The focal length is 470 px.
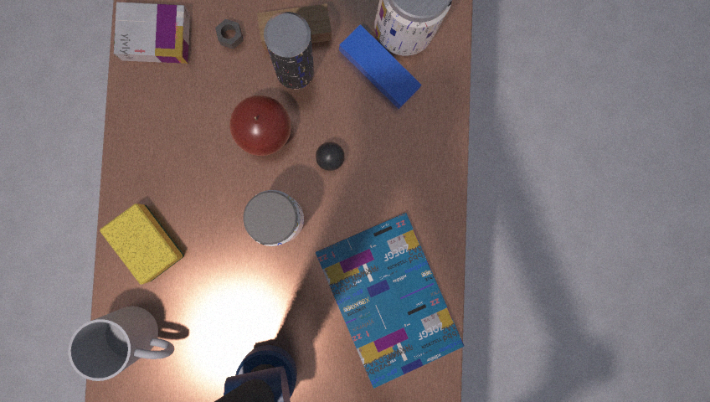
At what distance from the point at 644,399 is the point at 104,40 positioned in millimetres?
1801

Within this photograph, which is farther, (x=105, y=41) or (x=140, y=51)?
(x=105, y=41)

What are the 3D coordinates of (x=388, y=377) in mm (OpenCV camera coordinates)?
(45, 238, 637)

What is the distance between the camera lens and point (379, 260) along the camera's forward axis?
64.4 cm

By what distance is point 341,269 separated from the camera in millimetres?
641

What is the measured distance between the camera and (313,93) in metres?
0.66

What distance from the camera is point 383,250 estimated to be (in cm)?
64.5

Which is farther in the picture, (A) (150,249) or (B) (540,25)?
(B) (540,25)

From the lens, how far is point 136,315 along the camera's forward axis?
0.60 metres

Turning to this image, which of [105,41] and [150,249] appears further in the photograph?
[105,41]

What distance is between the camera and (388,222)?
64.8 cm

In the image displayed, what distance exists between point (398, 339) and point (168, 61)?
0.49m

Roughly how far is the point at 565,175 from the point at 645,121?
0.951 feet

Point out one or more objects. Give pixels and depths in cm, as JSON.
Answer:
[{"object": "book", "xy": [389, 300], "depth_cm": 64.2}, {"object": "mug", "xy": [110, 344], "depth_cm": 62.7}, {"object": "box", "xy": [151, 33], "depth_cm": 62.7}, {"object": "can", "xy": [290, 48], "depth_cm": 52.9}]

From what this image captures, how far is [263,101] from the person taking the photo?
1.946 ft

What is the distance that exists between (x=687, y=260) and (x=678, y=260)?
0.090ft

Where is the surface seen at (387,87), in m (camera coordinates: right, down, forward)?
(0.044, -0.156, 0.649)

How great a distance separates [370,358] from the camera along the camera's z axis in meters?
0.64
